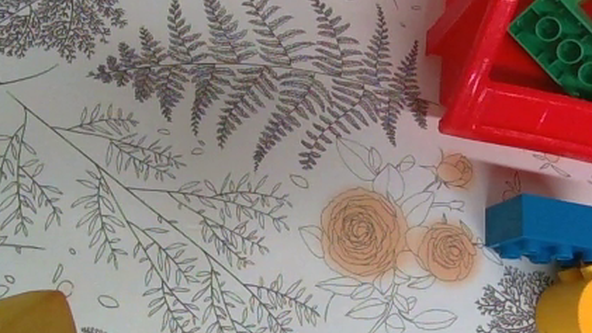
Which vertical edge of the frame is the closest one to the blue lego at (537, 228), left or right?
right
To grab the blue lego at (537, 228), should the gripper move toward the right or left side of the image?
right
